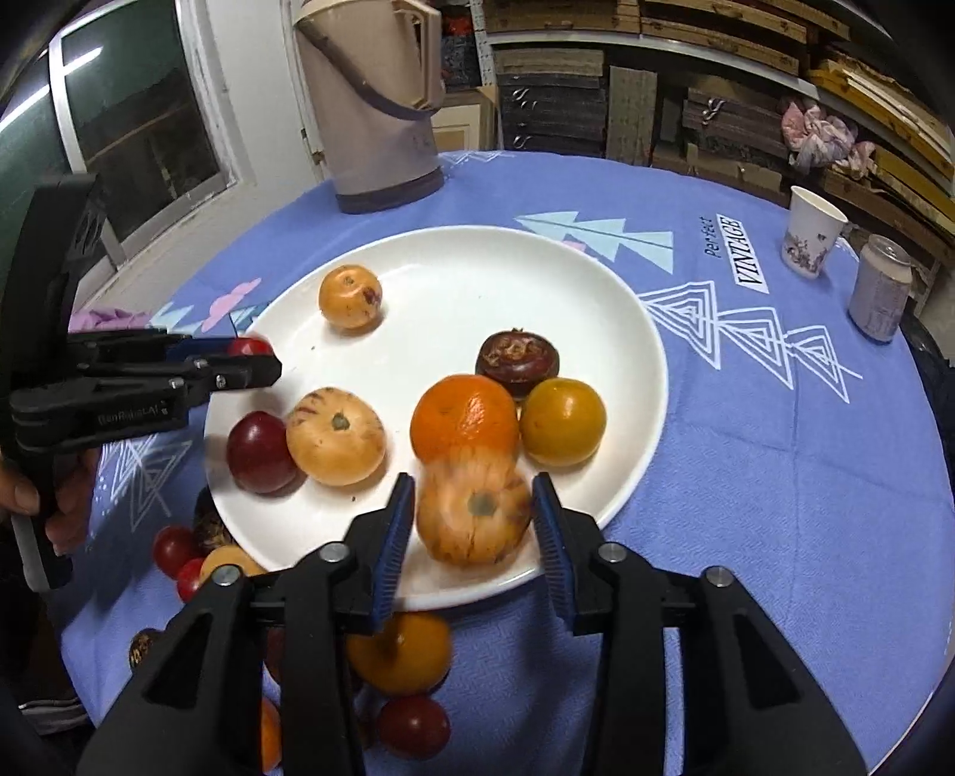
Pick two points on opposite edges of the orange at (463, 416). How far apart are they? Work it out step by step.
True size ≈ 4.3 cm
Edge pixels: (411, 421), (516, 412)
Size in pixels = √((516 - 411)² + (421 - 412)²) = 105 px
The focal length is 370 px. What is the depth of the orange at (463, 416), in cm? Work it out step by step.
Distance from the camera = focal length · true size / size in pixels = 370 · 4.3 / 105 = 15.2 cm
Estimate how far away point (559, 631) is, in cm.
12.1
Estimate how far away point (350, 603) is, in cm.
6.5
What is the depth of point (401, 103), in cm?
31.8
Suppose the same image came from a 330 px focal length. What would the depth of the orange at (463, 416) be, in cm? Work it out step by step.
Distance from the camera = focal length · true size / size in pixels = 330 · 4.3 / 105 = 13.5 cm
